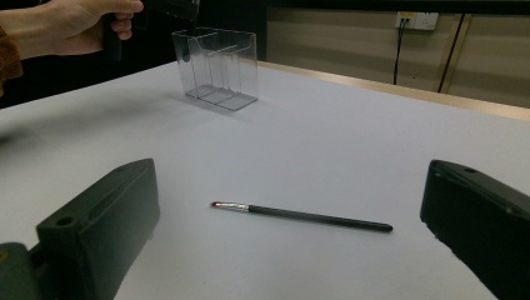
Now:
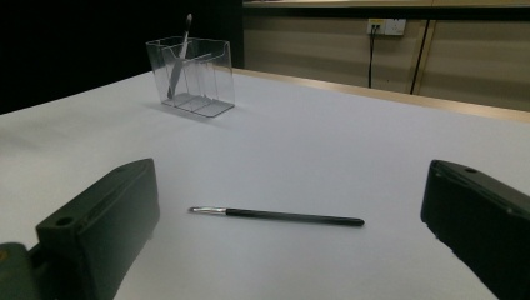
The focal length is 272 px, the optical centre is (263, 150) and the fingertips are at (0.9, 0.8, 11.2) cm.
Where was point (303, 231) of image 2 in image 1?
[326, 234]
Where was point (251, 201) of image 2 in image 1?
[272, 199]
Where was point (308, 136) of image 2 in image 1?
[332, 134]
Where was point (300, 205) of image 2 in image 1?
[324, 206]
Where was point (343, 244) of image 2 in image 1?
[369, 250]
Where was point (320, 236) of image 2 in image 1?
[345, 240]
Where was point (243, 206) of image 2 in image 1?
[266, 204]
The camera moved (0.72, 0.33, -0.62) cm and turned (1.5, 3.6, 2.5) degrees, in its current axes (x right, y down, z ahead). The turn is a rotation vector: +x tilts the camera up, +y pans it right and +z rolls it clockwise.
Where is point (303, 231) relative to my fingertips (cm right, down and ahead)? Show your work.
Same point in image 1: (326, 234)
Lens distortion: small
With the camera's turn undone = (326, 234) rotated by (-1.5, -3.6, -2.5) degrees = (312, 238)
Disparity in x = 312 - 303 = 9 px, too small to triangulate
Depth by eye ~ 22.0 cm
Right of the camera = (x - centre x) * depth / focal length = (303 - 263) * 22.0 / 272 = 3.2 cm
Down from the camera = (y - centre y) * depth / focal length = (231 - 150) * 22.0 / 272 = 6.6 cm
Offset = (right, down, depth) - fingertips = (3.2, 6.6, 22.0) - (0.9, 0.8, 11.2) = (2.3, 5.8, 10.8) cm
Would the fingertips close on that exact spot? no
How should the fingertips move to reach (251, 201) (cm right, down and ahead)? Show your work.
Same point in image 1: (272, 199)
Lens distortion: small
With the camera's turn undone = (272, 199) rotated by (-1.5, -3.6, -2.5) degrees = (257, 206)
Disparity in x = 257 - 251 = 6 px, too small to triangulate
Depth by eye ~ 25.3 cm
Right of the camera = (x - centre x) * depth / focal length = (251 - 263) * 25.3 / 272 = -1.1 cm
Down from the camera = (y - centre y) * depth / focal length = (201 - 150) * 25.3 / 272 = 4.7 cm
Offset = (right, down, depth) - fingertips = (-1.1, 4.7, 25.3) - (0.9, 0.8, 11.2) = (-2.0, 3.9, 14.1) cm
Would the fingertips close on that exact spot? no
